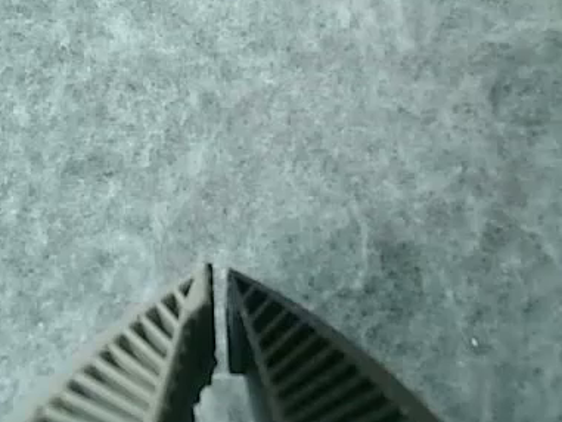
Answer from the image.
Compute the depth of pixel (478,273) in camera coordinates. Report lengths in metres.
0.149m.
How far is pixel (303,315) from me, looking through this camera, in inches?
4.5in.
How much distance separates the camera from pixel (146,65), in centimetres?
16.7cm.
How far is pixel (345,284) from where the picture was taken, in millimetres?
151mm.
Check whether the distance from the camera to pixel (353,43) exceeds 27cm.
No.
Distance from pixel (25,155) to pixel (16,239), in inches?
0.8in.
